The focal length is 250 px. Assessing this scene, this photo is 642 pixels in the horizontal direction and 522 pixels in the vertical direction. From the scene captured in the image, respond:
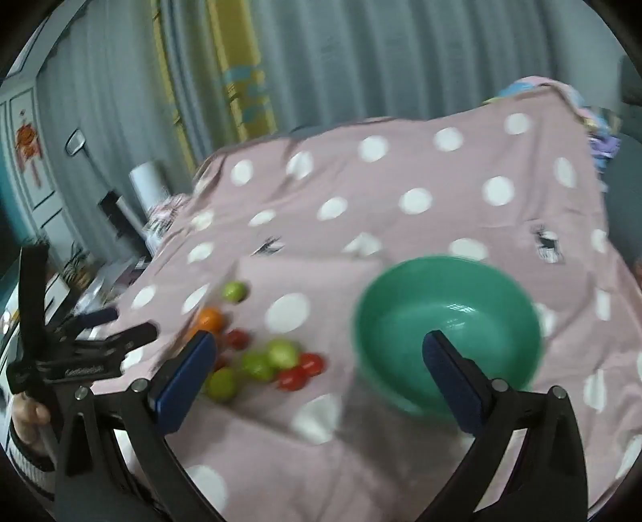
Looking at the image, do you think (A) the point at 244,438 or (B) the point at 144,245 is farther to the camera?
(B) the point at 144,245

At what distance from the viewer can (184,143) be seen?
101.2cm

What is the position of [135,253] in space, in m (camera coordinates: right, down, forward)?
(-1.223, -0.052, 1.272)

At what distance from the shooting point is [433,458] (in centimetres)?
16.3

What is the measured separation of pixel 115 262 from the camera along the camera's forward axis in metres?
1.691

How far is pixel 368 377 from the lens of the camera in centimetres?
18.5

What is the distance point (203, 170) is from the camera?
0.699m

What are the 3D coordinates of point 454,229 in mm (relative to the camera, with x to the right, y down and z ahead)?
(264, -65, 441)

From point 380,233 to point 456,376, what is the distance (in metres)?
0.428

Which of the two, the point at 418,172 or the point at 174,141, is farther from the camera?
the point at 174,141

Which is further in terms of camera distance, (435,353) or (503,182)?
(503,182)

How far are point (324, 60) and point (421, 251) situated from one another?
884mm

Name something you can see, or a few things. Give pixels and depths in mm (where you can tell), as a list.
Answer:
- fruits (265, 363): 270 mm
- bowl (447, 333)

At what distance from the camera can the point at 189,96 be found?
80.1 centimetres

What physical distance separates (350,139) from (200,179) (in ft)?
1.609

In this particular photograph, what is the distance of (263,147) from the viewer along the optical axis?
0.646 metres

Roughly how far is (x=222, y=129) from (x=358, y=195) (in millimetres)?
840

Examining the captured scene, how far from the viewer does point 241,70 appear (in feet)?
2.594
